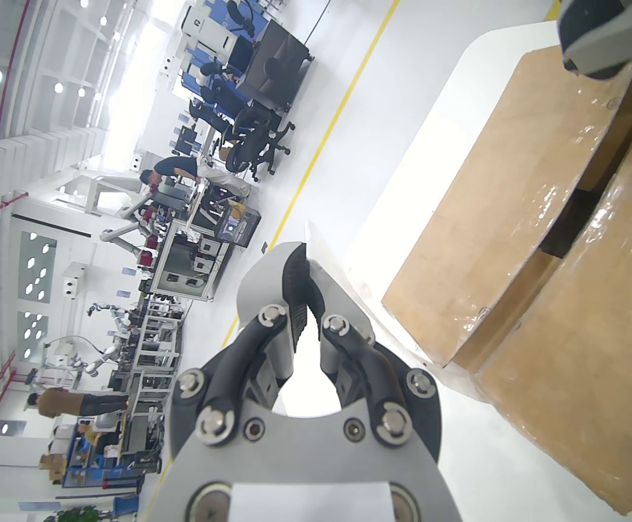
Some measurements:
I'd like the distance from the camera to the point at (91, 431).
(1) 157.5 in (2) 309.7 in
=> 1
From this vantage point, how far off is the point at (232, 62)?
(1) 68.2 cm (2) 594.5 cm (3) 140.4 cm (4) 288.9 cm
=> 4
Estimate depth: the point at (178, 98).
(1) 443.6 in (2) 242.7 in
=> 2
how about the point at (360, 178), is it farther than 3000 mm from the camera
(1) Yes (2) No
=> 2
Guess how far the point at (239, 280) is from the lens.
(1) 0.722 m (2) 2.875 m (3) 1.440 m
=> 2
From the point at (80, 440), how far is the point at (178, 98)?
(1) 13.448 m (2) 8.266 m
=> 2
